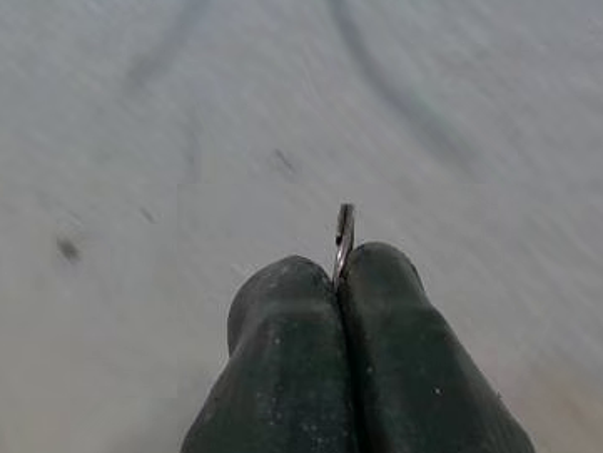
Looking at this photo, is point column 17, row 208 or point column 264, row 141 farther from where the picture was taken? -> point column 17, row 208
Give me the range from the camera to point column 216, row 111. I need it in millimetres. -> around 167 millimetres
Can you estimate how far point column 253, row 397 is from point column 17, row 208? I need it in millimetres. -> around 188 millimetres
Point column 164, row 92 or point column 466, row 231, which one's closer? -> point column 466, row 231
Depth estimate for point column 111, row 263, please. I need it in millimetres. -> around 209 millimetres
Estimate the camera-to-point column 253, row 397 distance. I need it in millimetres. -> around 64 millimetres
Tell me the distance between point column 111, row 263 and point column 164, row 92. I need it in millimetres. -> around 62 millimetres
